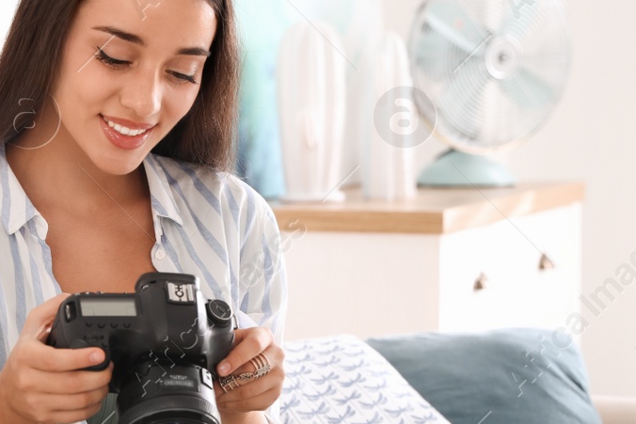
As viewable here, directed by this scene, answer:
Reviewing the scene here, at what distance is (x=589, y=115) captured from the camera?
11.2 feet

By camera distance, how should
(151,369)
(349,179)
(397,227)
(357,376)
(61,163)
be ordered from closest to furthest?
(151,369) < (61,163) < (357,376) < (397,227) < (349,179)

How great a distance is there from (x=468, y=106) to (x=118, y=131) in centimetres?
156

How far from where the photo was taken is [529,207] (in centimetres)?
288

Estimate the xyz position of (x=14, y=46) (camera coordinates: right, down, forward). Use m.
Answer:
(-0.32, -0.18, 1.46)

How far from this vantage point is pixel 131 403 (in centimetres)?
115

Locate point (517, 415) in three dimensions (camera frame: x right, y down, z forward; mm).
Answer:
(283, 288, 1951)

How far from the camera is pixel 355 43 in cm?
318

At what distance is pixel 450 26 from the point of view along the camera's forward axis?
286cm

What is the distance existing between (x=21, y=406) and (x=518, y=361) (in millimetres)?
992

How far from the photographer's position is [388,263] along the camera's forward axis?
101 inches

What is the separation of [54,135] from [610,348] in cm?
223

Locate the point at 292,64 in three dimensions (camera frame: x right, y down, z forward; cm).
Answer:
(-5, -29, 271)

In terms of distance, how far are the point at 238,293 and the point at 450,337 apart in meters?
0.57

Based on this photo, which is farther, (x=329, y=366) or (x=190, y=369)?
(x=329, y=366)

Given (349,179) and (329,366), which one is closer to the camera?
(329,366)

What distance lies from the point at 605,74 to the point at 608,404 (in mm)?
1391

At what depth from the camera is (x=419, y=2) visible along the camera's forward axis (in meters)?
3.37

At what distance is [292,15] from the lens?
2.92 m

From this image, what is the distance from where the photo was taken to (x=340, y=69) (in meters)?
2.78

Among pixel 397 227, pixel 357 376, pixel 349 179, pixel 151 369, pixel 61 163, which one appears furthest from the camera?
pixel 349 179

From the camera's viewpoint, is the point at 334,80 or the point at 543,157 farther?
the point at 543,157

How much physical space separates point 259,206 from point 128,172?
20 cm
